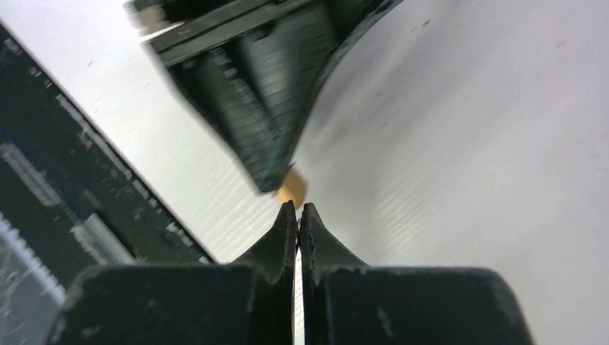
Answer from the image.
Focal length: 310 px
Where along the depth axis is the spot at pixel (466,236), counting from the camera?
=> About 0.209 meters.
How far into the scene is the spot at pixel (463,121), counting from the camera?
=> The camera is 0.206 meters from the spot at pixel (463,121).
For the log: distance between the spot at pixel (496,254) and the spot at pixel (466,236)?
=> ~0.022 meters
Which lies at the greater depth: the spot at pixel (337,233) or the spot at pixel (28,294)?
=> I'd go with the spot at pixel (28,294).
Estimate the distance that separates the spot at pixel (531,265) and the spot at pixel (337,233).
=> I get 0.129 meters.
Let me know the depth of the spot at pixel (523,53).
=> That's 0.198 meters.
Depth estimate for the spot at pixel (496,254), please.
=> I'd say 0.206 meters.
